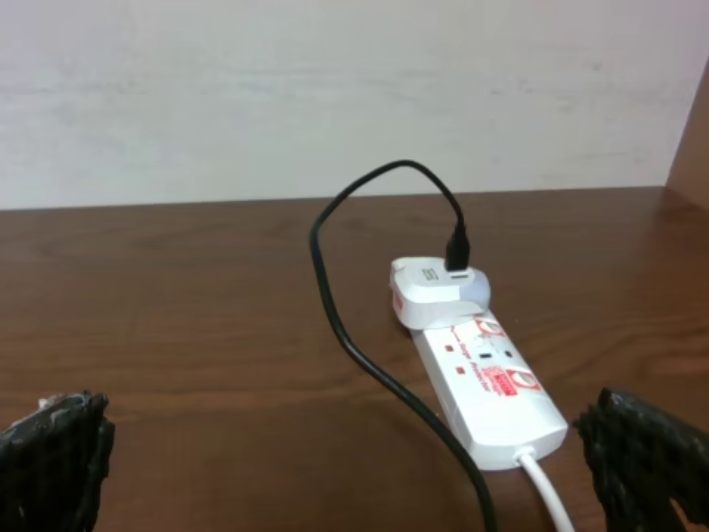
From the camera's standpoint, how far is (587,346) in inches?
14.87

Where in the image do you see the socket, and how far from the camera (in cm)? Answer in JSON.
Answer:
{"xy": [489, 384], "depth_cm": 30.1}

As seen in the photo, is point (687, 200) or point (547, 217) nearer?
point (547, 217)

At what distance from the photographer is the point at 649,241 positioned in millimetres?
534

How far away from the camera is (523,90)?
59.5cm

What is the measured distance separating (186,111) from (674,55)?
59.8 centimetres

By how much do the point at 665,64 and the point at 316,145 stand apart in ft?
1.468

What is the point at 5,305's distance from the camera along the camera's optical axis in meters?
0.403

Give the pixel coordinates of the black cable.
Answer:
(341, 336)

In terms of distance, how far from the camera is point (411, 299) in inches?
13.55

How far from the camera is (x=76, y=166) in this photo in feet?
1.807

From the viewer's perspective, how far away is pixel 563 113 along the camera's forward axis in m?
0.618

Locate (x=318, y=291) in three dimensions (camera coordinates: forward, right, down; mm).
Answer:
(430, -33, 23)

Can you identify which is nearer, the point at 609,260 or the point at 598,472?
the point at 598,472

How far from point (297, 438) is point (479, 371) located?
0.122 metres

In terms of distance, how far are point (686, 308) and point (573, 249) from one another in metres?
0.119

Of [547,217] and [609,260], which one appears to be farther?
[547,217]

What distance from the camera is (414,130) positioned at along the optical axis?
599 mm

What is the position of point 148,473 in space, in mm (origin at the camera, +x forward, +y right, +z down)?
(267, -117, 118)
